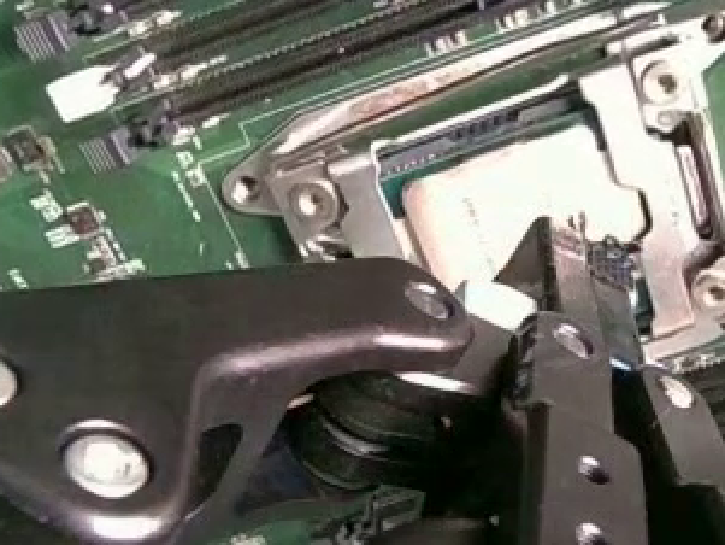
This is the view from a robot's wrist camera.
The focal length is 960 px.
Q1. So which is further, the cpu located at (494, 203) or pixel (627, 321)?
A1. cpu located at (494, 203)

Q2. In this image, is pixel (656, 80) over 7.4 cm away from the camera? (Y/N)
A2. Y

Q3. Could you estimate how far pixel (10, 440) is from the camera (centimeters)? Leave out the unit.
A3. 7

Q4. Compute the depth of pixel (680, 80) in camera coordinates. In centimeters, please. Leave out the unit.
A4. 17

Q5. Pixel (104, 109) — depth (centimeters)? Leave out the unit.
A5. 19

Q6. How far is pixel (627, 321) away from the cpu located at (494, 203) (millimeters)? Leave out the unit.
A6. 50

